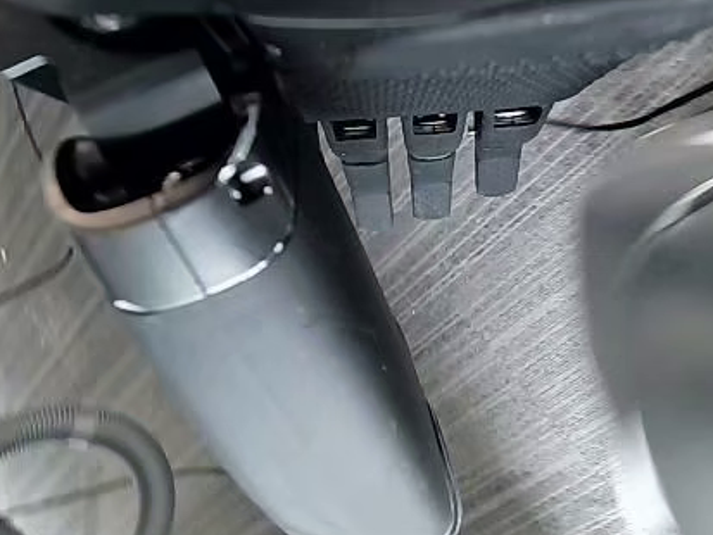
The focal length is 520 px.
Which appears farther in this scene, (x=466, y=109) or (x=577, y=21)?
(x=466, y=109)

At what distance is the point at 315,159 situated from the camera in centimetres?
7.5

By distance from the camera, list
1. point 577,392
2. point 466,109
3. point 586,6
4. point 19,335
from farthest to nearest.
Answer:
point 19,335 > point 577,392 > point 466,109 > point 586,6

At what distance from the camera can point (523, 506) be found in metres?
0.64

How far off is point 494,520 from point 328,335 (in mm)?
693

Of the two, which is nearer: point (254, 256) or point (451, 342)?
point (254, 256)

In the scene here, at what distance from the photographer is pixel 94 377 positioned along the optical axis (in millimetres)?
928

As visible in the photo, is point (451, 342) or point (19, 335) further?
point (19, 335)

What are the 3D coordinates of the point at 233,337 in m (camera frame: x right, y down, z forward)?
(-0.016, 0.009, 0.067)

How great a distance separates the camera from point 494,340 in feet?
2.06

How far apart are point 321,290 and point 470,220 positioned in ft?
1.87

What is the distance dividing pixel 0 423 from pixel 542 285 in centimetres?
57.2

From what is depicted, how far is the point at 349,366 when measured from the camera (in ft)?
0.26

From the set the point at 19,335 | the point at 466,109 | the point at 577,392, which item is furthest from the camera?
the point at 19,335

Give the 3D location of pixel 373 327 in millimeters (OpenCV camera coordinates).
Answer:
(3, 10, 83)

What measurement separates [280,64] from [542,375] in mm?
610

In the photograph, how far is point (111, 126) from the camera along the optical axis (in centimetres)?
5.8

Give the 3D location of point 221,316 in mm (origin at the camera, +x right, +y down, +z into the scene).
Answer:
(-17, 6, 65)

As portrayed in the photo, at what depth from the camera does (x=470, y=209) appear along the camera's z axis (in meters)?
0.62

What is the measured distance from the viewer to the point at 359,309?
0.263ft

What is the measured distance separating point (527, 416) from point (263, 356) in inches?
24.44

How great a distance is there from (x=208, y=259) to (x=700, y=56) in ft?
1.97

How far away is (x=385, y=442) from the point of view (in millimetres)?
86
